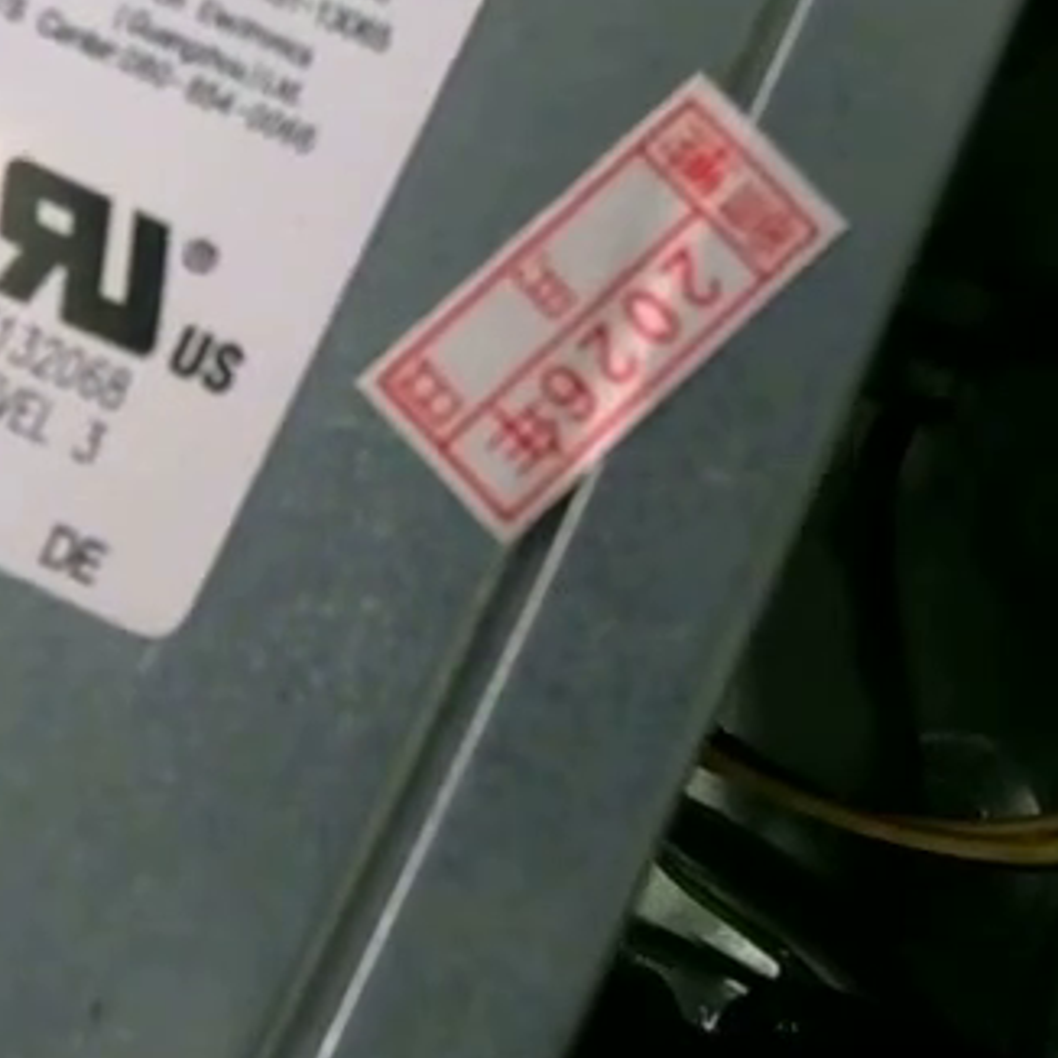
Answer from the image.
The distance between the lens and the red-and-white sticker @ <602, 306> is 41 mm.
